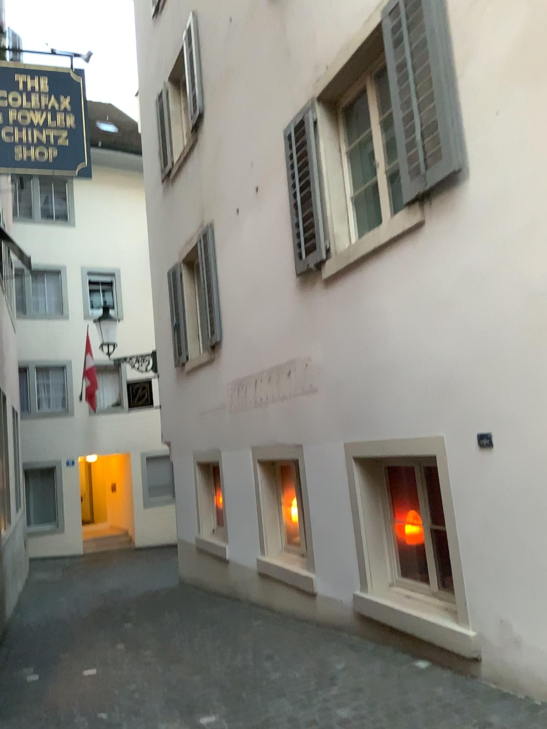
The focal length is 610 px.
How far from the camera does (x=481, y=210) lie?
344 centimetres

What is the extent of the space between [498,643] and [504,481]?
0.93 m

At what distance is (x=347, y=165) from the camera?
4.90 metres

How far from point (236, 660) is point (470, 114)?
13.4 ft

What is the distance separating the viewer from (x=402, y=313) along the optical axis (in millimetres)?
4145

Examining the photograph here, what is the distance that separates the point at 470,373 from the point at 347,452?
5.06 ft

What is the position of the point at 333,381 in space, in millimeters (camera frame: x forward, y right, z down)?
(4906, 492, 201)

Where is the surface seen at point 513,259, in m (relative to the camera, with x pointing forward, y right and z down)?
(3.23, 1.28, -0.52)

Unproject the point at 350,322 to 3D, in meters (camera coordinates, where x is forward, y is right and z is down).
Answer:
(4.70, 0.60, -0.27)

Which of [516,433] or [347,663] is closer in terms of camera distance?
[516,433]

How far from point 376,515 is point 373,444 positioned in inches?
24.7

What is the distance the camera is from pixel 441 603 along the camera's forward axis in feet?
13.1

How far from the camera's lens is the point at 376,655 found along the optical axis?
425cm

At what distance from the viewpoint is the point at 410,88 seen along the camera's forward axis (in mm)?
3854

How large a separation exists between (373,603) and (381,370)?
1735mm

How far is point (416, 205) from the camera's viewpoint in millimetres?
3959

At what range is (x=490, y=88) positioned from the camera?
132 inches

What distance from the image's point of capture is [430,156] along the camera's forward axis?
3.74m

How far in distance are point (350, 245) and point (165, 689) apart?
3.46 m
